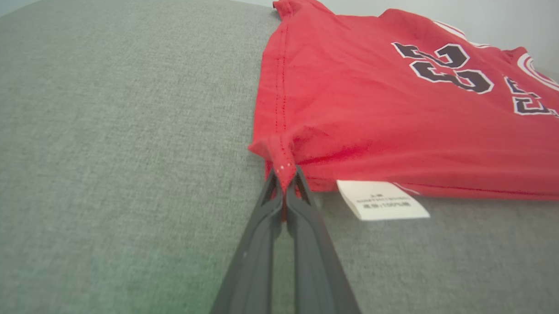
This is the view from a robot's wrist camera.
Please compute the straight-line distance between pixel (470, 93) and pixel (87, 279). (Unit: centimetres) 29.9
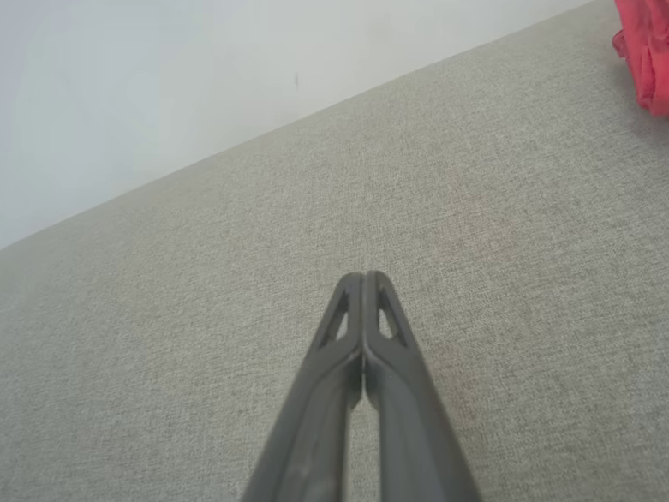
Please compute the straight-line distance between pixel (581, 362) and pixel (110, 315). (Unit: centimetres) 27.2
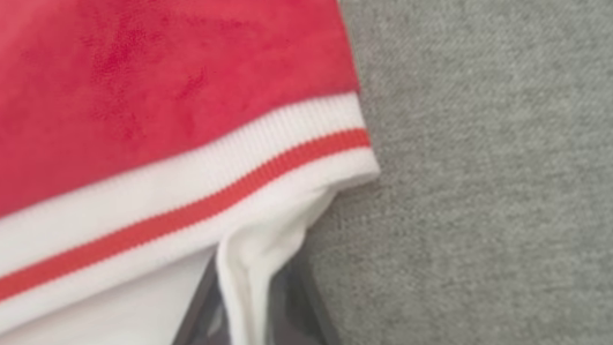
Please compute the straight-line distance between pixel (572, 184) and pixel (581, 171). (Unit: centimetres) 0.3
